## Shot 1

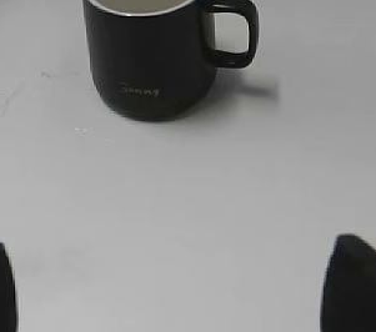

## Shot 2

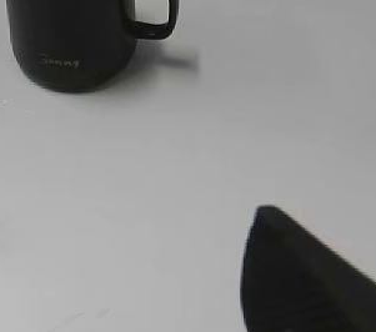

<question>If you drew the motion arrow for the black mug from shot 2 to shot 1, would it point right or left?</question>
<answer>right</answer>
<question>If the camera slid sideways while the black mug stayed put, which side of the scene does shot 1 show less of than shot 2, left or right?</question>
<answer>right</answer>
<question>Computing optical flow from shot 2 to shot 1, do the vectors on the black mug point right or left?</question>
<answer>right</answer>
